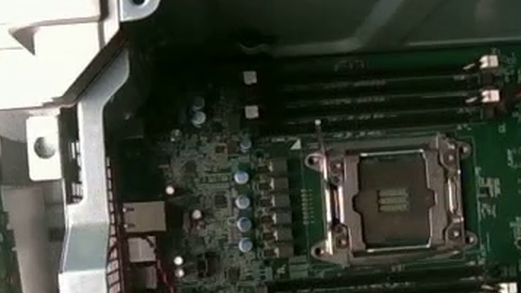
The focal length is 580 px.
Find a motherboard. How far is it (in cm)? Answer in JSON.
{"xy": [371, 241], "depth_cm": 35.2}
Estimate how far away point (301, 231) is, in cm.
35.5
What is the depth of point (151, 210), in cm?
32.4
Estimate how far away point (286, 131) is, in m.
0.352
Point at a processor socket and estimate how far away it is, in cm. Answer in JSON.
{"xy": [391, 204], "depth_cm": 35.2}
